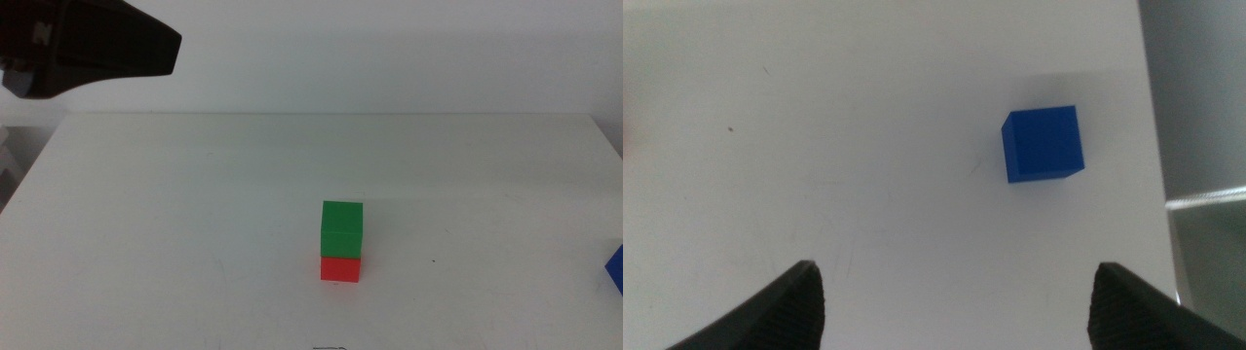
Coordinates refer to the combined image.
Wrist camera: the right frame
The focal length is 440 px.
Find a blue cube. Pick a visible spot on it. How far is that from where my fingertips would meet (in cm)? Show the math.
Where the fingertips would meet: pixel (959, 291), depth ≈ 11.9 cm
Blue cube: pixel (1043, 143), depth ≈ 32.4 cm
Forward = object depth − fingertip depth = 32.4 − 11.9 = 20.5 cm
Right of the fingertips ≈ 7.3 cm
Down from the fingertips ≈ -5.4 cm
Total distance = √(forward² + right² + down²) = √(20.5² + 7.3² + (-5.4)²) = 22.4 cm
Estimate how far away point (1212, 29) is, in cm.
49.0
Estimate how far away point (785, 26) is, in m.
0.40
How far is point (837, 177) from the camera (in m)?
0.37
